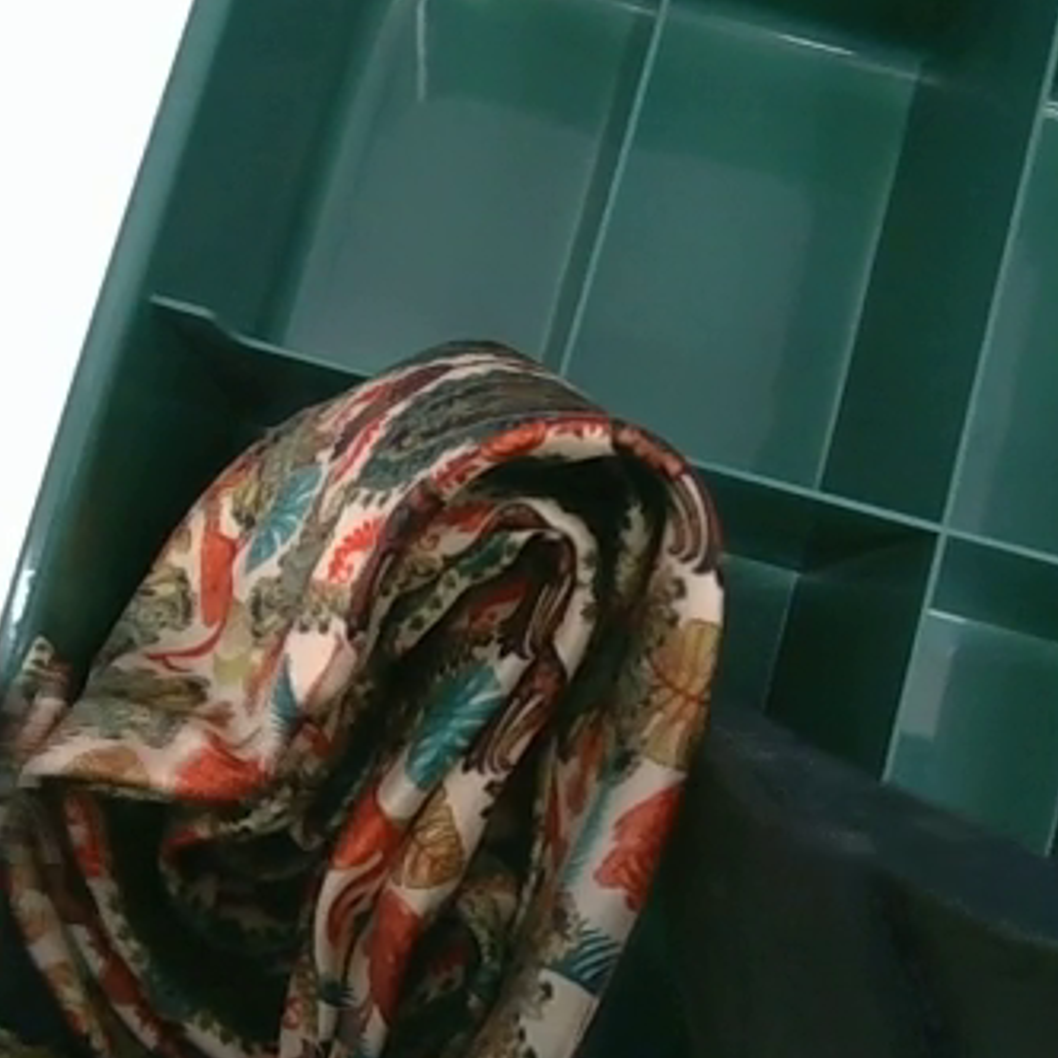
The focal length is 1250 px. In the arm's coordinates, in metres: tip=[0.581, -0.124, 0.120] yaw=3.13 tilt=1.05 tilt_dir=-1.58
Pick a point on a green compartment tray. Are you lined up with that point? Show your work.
Green compartment tray: pixel (833, 246)
Where the gripper would land if lowered straight down: (313, 685)
Gap right in the image ≈ 0.101 m
Gap up in the image ≈ 0.091 m
Image right, in the arm's axes = (cos(yaw), sin(yaw)) = (cos(3.13), sin(3.13)) = (-1.000, 0.012)
Image up, in the arm's axes = (-sin(yaw), cos(yaw)) = (-0.012, -1.000)
Move = gap right * image right + gap up * image up = 0.101 * (-1.000, 0.012) + 0.091 * (-0.012, -1.000) = (-0.102, -0.090) m
Goal = tip + move = (0.581, -0.124) + (-0.102, -0.090) = (0.479, -0.214) m
Length of the move = sqrt((-0.102)^2 + (-0.090)^2) = 0.136 m
Lined up (within 0.02 m)? 0.136 >= 0.02, so no
